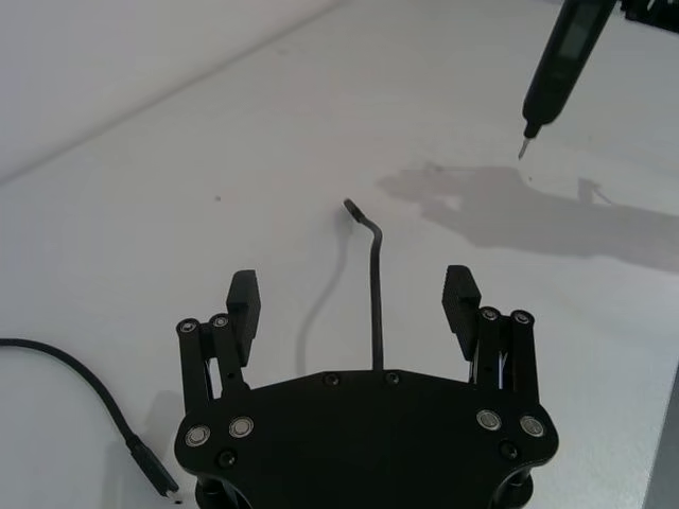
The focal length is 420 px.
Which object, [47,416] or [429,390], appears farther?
[47,416]

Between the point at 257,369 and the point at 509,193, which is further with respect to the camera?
the point at 509,193

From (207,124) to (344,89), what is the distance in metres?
0.153

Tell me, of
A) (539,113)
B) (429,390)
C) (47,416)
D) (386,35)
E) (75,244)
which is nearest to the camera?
(429,390)

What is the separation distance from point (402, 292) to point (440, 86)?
0.943 feet

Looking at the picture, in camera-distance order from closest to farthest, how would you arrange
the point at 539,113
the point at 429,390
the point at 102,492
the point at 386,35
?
the point at 429,390
the point at 102,492
the point at 539,113
the point at 386,35

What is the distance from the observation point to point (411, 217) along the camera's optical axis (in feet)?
1.069

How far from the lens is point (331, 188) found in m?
0.352

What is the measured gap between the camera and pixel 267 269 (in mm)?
296

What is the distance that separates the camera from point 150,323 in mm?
270

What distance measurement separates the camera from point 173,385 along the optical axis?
242 mm

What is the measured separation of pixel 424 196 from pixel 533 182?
9.4cm

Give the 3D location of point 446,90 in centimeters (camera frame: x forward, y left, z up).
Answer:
(45.5, -11.6, 18.4)

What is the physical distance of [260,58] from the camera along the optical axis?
20.53 inches

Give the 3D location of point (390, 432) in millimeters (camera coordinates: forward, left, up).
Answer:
(98, -12, -40)

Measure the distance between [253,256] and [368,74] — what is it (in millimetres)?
294

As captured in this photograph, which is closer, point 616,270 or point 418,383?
point 418,383

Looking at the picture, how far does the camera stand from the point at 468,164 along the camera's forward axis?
1.207ft

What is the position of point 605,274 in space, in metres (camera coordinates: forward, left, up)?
(0.284, -0.182, -0.010)

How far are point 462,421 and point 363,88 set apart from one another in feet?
1.405

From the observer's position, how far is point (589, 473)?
20.5 centimetres

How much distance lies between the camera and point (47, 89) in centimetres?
38.0

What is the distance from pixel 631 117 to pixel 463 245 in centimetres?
26.0
